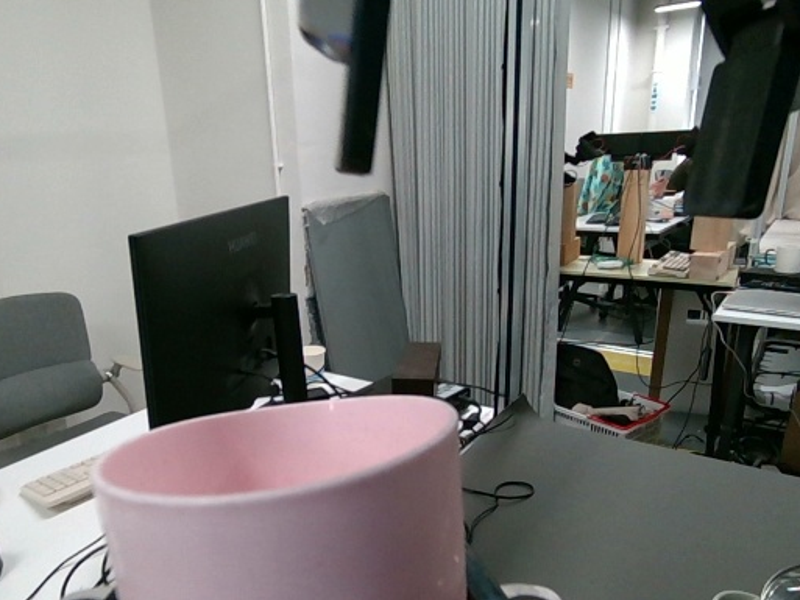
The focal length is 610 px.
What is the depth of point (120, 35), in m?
2.342
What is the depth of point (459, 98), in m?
2.319
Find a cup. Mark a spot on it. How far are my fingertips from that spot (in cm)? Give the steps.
Where the fingertips would meet: at (319, 572), depth ≈ 16.4 cm
Cup: at (290, 549), depth ≈ 9.1 cm
Ahead = object depth - fingertip depth = 9.1 - 16.4 = -7.3 cm
Right of the fingertips ≈ 0.0 cm
Down from the fingertips ≈ -3.1 cm
Total distance = sqrt(ahead^2 + right^2 + down^2) = sqrt((-7.3)^2 + 0.0^2 + (-3.1)^2) = 7.9 cm
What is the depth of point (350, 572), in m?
0.095
